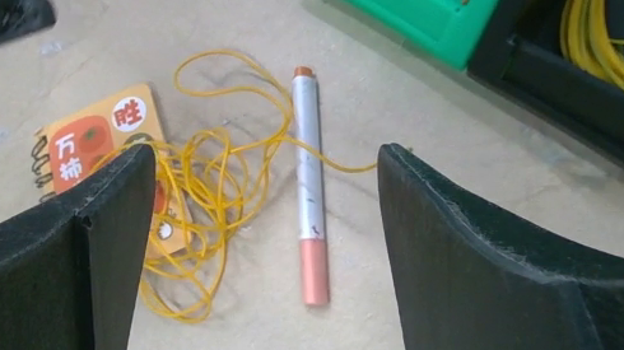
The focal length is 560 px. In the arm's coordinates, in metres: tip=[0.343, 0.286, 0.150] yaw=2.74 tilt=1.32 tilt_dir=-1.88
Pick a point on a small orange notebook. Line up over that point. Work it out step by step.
Small orange notebook: pixel (116, 121)
Where the gripper would land: (357, 237)
Gap right in the image ≈ -0.136 m
Gap up in the image ≈ 0.073 m
Image right, in the arm's axes = (cos(yaw), sin(yaw)) = (cos(2.74), sin(2.74)) = (-0.920, 0.391)
Image up, in the arm's axes = (-sin(yaw), cos(yaw)) = (-0.391, -0.920)
Move = gap right · image right + gap up · image up = -0.136 · (-0.920, 0.391) + 0.073 · (-0.391, -0.920) = (0.097, -0.120) m
New position = tip + move = (0.343, 0.286) + (0.097, -0.120) = (0.440, 0.166) m
Length of the move = √(0.097² + (-0.120)²) = 0.154 m
Lined up to begin with (within 0.02 m)? 0.154 ≥ 0.02, so no
